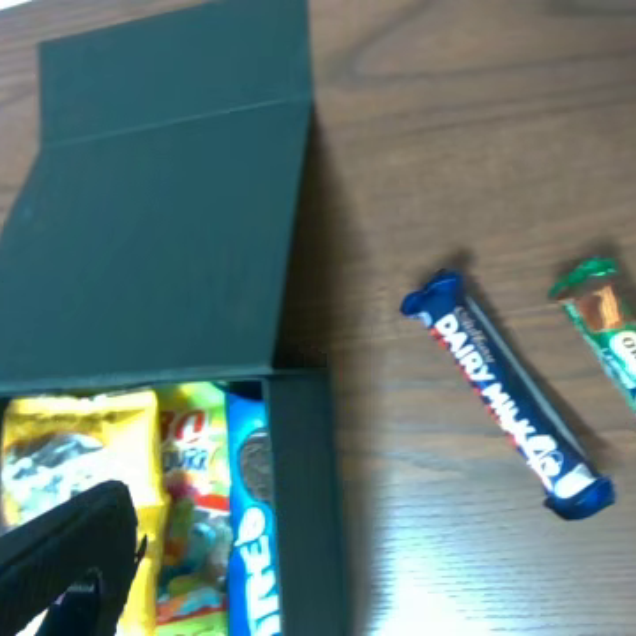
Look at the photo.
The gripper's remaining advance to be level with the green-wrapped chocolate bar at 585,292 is 0.19 meters.
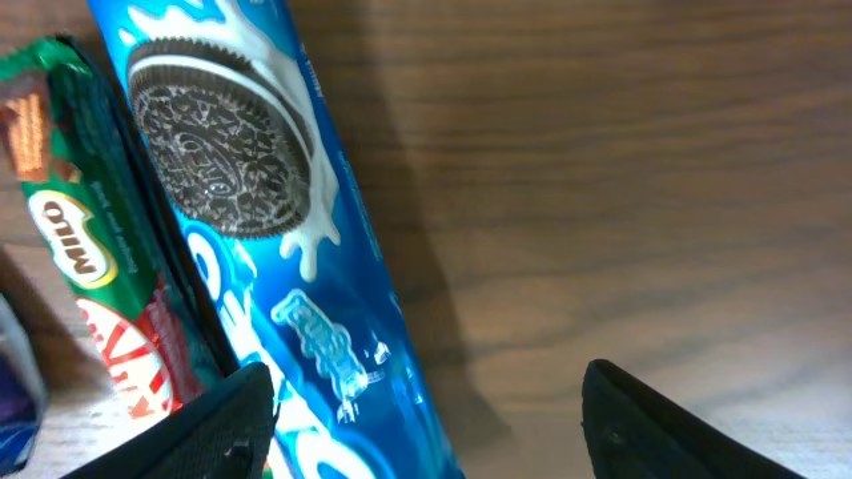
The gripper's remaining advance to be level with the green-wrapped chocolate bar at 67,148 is 0.04 meters.
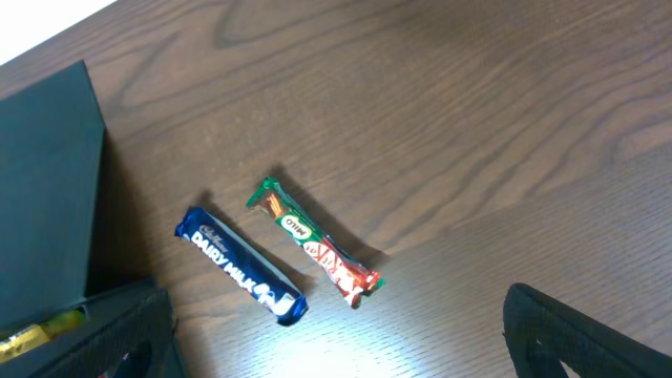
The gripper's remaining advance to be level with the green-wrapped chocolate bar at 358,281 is 0.16 meters.
